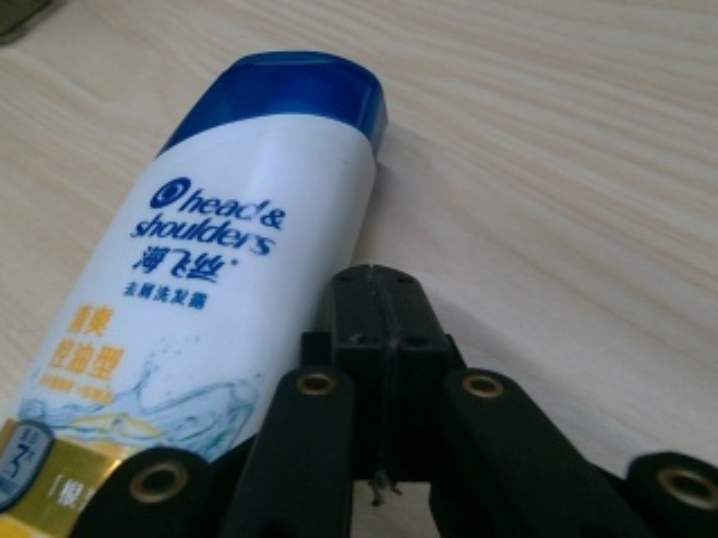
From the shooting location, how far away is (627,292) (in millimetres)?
123

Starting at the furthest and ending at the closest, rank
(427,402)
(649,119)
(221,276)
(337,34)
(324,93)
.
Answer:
(337,34) → (649,119) → (324,93) → (221,276) → (427,402)

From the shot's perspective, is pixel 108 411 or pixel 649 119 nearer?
pixel 108 411

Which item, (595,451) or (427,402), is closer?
(427,402)

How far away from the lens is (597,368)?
0.12 metres

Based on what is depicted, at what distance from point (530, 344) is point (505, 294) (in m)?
0.01

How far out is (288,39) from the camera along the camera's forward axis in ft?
0.56

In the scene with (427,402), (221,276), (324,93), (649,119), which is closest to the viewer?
(427,402)

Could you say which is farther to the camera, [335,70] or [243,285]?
[335,70]

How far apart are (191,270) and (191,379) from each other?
0.02m

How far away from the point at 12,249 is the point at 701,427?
18.2 cm

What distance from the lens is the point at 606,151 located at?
142mm

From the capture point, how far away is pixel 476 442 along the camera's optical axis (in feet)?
0.20

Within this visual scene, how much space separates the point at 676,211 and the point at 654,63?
54mm

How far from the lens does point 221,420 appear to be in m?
0.07

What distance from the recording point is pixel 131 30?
177 mm

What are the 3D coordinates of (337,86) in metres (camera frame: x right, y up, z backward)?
(-0.006, 0.047, -0.124)

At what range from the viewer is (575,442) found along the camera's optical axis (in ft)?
0.36

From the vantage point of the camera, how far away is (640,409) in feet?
0.36

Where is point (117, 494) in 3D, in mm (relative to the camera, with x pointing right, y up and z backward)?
(-27, -25, -52)

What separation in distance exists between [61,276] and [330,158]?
0.08 meters

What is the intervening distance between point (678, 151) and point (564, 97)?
34mm

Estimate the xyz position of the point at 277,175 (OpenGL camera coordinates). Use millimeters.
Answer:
(-19, 21, -109)
